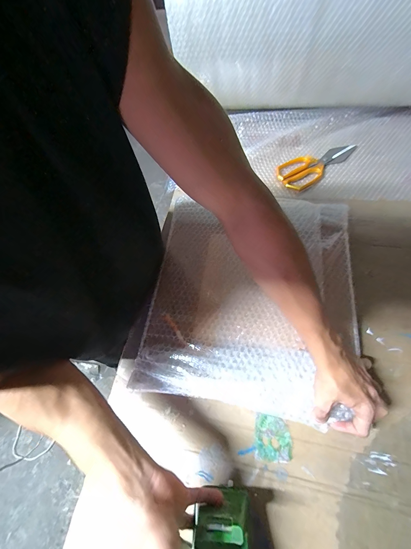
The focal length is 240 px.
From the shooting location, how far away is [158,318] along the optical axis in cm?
44.6

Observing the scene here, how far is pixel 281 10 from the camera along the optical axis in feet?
1.499

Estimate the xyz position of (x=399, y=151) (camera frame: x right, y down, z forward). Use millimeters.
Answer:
(489, -309, 594)

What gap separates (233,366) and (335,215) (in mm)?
362

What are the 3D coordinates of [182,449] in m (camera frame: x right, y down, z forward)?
(-0.037, 0.285, 0.387)

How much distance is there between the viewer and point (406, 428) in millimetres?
361

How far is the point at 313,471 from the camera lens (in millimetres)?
356

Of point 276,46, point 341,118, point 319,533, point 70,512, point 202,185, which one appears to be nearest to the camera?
point 202,185

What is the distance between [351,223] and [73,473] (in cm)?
144.2

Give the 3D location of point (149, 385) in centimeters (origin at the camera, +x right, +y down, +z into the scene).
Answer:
(-9.3, 18.4, 39.2)

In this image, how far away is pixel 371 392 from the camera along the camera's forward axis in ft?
1.037

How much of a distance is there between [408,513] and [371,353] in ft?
0.684

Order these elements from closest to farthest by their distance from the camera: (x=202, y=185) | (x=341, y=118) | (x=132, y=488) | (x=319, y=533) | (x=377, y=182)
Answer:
(x=202, y=185)
(x=132, y=488)
(x=319, y=533)
(x=377, y=182)
(x=341, y=118)

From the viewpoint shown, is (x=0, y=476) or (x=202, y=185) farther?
(x=0, y=476)

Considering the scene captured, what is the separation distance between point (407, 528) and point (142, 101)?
0.578 m

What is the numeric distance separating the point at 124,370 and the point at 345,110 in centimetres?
86.0

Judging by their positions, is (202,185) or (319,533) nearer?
(202,185)

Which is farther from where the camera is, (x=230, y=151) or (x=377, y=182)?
(x=377, y=182)

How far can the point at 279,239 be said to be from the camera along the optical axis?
0.810 feet

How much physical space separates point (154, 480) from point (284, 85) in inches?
31.67

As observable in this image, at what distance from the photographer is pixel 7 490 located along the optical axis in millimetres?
1030

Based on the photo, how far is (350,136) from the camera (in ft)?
2.039

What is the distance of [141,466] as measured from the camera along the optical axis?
264 millimetres
